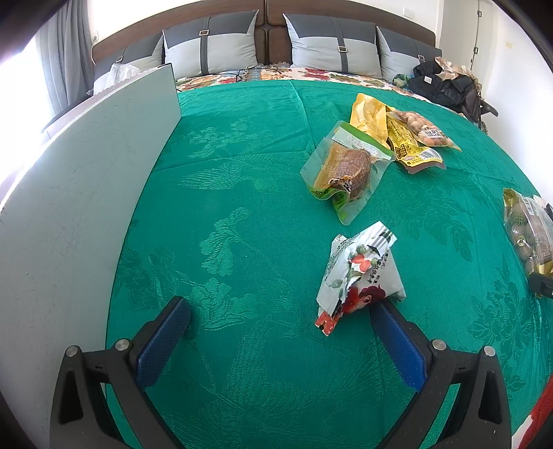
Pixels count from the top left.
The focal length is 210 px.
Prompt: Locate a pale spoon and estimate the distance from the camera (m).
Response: pale spoon not visible

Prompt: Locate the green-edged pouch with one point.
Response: column 346, row 169

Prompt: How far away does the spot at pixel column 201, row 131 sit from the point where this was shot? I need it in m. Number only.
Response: 0.242

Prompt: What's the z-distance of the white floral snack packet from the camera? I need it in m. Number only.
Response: 0.084

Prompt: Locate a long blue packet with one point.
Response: not visible

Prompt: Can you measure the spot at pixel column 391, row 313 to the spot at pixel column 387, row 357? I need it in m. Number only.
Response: 0.030

